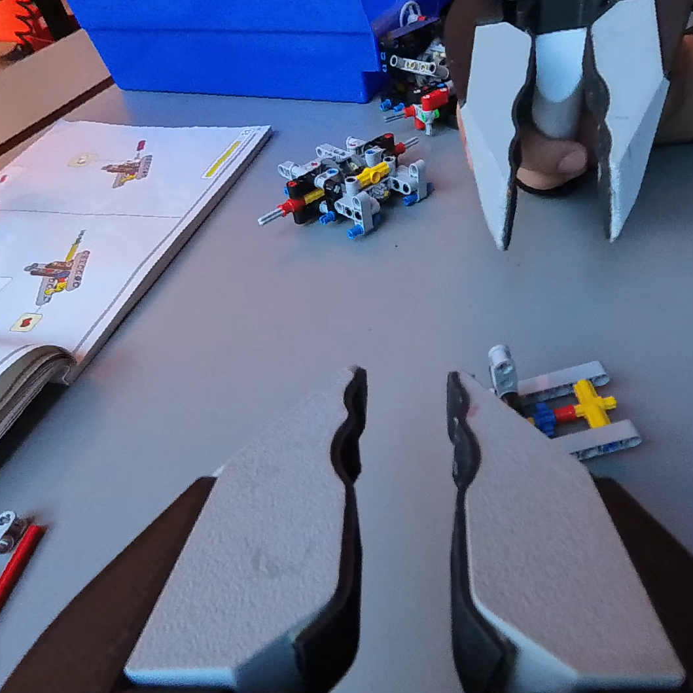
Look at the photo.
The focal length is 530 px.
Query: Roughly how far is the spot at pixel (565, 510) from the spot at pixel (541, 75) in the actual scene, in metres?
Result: Straight line: 0.238 m.
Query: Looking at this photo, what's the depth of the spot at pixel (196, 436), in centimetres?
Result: 23.8 cm.
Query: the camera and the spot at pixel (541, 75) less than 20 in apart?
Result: Yes
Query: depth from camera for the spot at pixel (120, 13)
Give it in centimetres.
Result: It's roughly 51.7 cm from the lens.
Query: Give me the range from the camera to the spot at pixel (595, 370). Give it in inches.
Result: Close to 8.1 in.
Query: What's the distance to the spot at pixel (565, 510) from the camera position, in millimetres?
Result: Close to 80 mm.
